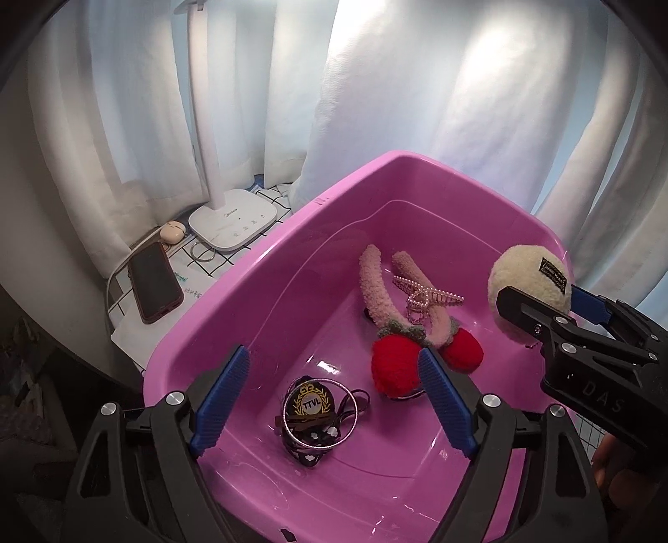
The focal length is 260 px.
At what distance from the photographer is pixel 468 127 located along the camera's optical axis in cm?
22.9

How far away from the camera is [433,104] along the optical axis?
26.6cm

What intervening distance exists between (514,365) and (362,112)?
0.34 m

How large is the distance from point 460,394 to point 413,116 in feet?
1.16

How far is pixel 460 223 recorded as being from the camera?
296 mm

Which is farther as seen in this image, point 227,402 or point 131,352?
point 131,352

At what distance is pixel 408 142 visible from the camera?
319mm

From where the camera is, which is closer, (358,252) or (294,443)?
(294,443)

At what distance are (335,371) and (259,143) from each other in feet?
1.52

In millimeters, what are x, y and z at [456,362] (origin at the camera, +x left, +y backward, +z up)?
(-156, -290, -105)

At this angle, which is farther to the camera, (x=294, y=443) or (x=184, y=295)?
(x=184, y=295)

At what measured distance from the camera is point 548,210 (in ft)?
0.73

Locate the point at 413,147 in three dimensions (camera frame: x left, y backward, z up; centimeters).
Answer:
(-11.2, -31.8, 18.8)

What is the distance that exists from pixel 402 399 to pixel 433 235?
0.22 m

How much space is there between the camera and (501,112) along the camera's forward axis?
0.19 m

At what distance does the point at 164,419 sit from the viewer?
0.06m

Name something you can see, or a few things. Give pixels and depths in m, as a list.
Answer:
- phone (155,282): 0.341 m
- desk (125,304): 0.316 m
- pink tub (234,318): 0.151 m
- fuzzy pink headband (376,293): 0.275 m
- black crested badge (311,404): 0.254 m

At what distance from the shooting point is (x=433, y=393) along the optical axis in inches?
3.56
